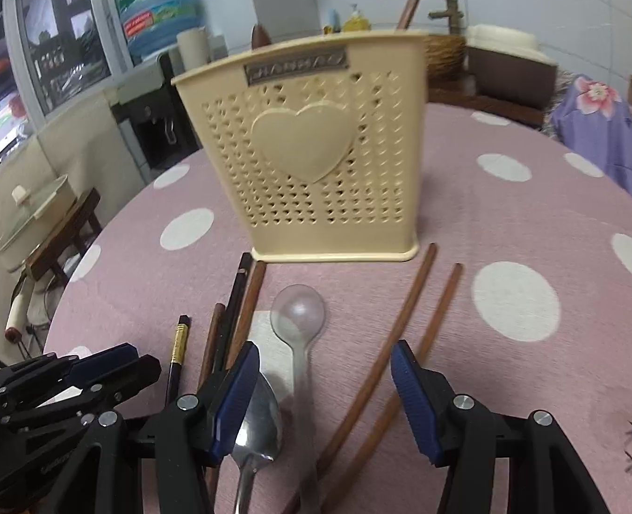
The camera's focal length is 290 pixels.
[INFO] the surface at 513,360 distance to camera: 13 cm
[INFO] the surface at 329,486 depth: 11 cm
[INFO] the surface at 212,85 depth: 13 cm
[INFO] the surface at 492,128 z distance from camera: 37 cm
